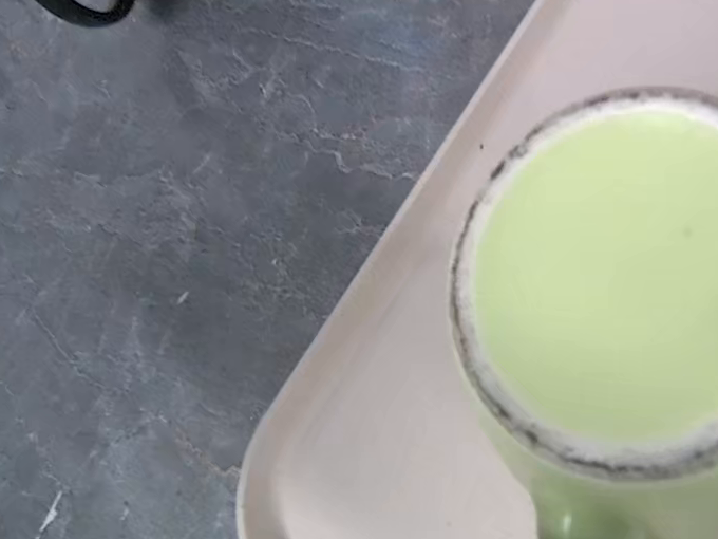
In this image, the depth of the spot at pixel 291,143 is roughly 300 mm.
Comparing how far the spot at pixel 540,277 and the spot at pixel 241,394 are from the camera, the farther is the spot at pixel 241,394.
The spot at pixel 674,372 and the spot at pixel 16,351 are 325 mm apart.
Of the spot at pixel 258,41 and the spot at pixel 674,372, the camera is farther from the spot at pixel 258,41.
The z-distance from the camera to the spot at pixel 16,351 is 351 mm.
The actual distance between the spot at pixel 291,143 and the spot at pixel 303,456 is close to 120 mm.
